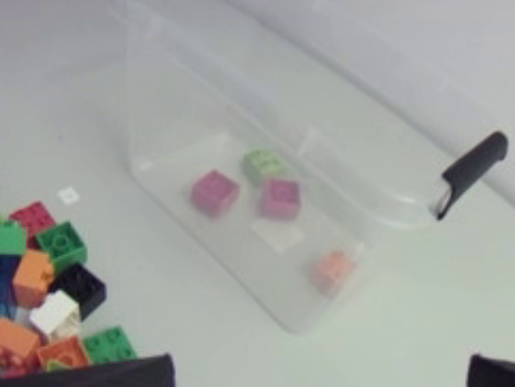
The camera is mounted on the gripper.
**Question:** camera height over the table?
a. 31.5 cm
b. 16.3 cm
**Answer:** a

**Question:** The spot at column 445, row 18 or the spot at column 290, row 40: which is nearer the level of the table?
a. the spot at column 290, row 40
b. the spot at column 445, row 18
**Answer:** a

